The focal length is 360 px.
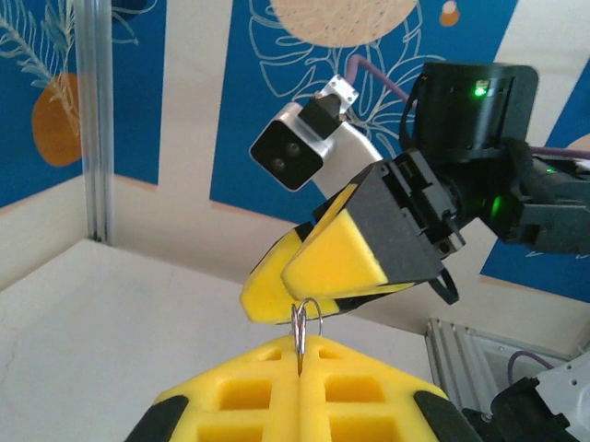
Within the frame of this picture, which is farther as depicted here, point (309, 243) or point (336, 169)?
point (336, 169)

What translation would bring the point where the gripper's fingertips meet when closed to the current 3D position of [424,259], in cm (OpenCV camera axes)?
(5.6, -1.7, 6.9)

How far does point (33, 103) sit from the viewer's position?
55.8 cm

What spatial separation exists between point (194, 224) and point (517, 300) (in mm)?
655

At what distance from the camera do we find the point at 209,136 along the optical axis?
0.673 metres

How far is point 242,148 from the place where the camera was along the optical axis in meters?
0.670

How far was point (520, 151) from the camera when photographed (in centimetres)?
23.6

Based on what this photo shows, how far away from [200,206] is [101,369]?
0.346 m

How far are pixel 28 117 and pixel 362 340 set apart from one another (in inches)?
25.79

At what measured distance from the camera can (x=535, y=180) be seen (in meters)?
0.240

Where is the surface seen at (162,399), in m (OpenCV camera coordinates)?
(-0.023, 0.031, 0.063)

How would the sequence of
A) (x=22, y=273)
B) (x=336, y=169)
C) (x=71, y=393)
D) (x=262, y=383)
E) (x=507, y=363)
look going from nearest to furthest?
(x=262, y=383)
(x=336, y=169)
(x=71, y=393)
(x=22, y=273)
(x=507, y=363)

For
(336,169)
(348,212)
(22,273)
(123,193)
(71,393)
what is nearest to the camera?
(348,212)

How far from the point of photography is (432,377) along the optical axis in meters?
0.596

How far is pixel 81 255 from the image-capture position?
2.251 feet

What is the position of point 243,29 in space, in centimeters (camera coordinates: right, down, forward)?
(-8.5, -31.2, 58.9)

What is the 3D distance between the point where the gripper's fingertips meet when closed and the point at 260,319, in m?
0.096

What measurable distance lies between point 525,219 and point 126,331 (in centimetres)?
54.4

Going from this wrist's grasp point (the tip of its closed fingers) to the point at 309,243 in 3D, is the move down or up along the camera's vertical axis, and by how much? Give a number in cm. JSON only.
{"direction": "up", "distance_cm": 2.5}

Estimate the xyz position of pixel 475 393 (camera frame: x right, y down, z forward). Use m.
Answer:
(0.290, 0.280, 0.579)

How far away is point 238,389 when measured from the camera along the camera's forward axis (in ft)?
0.237

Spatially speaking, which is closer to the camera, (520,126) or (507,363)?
(520,126)

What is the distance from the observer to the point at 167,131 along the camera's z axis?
683 millimetres

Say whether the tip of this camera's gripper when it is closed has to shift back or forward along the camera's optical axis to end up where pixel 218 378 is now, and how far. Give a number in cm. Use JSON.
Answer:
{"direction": "back", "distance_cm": 2.4}

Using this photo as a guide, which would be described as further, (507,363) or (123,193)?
(123,193)

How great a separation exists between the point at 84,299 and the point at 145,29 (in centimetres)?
46.7

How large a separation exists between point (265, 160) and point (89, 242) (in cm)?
63.6
